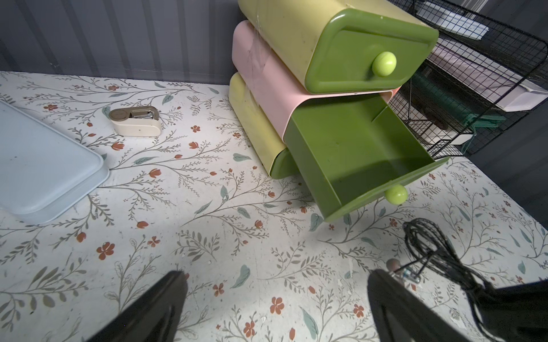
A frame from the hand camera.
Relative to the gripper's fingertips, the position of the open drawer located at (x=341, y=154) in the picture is higher.
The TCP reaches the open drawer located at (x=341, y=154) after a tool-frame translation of 10.0 cm right, 2.1 cm down and 20.2 cm forward.
